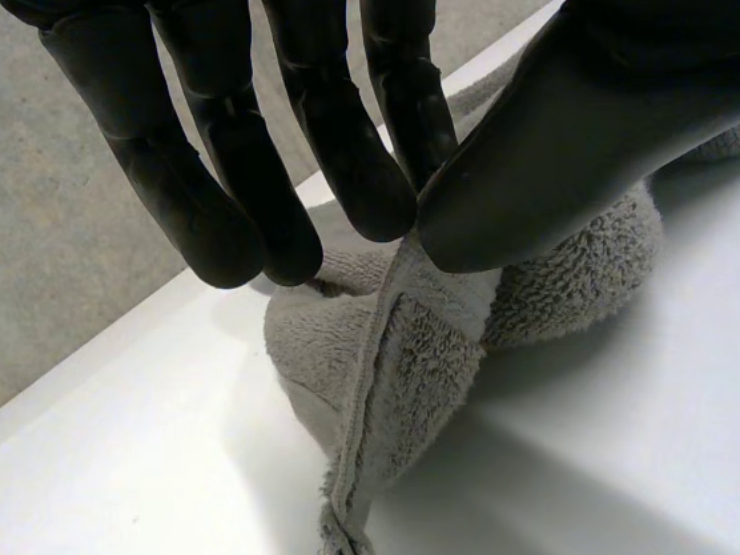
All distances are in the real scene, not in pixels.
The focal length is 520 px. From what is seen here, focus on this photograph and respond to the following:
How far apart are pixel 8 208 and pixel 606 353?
640 millimetres

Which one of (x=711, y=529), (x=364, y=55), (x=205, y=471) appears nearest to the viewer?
(x=711, y=529)

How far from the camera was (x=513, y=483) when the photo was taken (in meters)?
0.158

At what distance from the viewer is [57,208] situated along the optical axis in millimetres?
606

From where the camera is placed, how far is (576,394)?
174mm

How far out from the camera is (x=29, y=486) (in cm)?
35.5

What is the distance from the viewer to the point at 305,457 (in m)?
0.226

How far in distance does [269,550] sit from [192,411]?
145 millimetres

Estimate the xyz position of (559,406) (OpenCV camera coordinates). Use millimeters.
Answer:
(64, 43, 173)

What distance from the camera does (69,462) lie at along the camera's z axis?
0.353 meters

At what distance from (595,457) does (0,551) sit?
1.085 feet

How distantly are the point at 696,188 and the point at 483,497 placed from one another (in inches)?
6.85

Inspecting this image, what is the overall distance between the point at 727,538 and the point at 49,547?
0.996ft

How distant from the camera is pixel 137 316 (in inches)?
24.03

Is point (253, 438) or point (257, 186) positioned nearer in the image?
point (257, 186)

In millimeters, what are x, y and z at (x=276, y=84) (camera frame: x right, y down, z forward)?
(-124, -256, 698)

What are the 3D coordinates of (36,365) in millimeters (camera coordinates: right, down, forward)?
(-397, 105, 619)

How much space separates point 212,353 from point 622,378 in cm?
29.3

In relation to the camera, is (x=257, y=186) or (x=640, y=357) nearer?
(x=257, y=186)

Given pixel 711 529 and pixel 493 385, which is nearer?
pixel 711 529

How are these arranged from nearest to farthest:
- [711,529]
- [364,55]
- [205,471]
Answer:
[711,529] < [205,471] < [364,55]

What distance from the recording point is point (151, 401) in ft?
1.200

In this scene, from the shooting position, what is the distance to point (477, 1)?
32.32 inches
